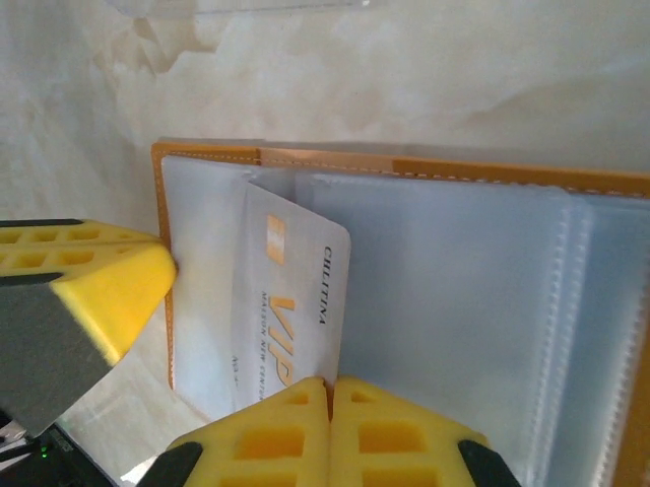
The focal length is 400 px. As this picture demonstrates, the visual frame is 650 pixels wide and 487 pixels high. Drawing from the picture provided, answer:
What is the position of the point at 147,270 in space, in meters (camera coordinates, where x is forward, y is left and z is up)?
(0.137, 0.061, -0.008)

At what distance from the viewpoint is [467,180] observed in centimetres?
8.1

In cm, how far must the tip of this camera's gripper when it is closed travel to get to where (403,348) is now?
2.1

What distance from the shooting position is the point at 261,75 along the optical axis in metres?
0.11

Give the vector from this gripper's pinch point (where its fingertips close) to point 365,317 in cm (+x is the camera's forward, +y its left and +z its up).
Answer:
(0.7, -0.9, 1.8)

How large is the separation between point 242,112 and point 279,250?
0.04 m

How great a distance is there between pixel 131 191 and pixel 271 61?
0.10m

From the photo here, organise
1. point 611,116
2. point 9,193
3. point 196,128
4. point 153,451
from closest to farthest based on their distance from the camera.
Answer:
1. point 611,116
2. point 196,128
3. point 153,451
4. point 9,193

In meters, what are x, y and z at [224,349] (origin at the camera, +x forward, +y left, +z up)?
(0.142, 0.036, -0.036)

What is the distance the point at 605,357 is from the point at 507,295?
19 millimetres

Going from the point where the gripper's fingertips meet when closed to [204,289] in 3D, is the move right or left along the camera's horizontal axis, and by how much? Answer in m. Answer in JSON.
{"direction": "left", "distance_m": 0.044}

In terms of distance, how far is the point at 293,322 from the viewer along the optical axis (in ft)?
0.35

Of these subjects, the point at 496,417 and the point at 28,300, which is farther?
the point at 28,300

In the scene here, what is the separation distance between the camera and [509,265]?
76 millimetres

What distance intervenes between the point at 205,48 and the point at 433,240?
0.09m

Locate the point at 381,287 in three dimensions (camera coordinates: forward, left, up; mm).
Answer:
(96, -13, -10)

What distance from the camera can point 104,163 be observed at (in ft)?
0.59

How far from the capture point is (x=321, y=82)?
0.320 ft

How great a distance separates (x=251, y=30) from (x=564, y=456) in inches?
4.85

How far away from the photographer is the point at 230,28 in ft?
0.37

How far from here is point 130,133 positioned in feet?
0.52

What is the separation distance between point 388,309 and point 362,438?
0.108 feet

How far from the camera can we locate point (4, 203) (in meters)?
0.30

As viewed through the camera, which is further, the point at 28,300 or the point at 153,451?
the point at 153,451

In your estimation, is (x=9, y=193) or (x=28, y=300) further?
(x=9, y=193)

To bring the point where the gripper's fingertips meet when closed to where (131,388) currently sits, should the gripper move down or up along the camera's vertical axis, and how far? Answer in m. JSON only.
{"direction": "down", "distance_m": 0.045}

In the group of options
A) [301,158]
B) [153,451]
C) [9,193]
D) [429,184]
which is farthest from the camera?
[9,193]
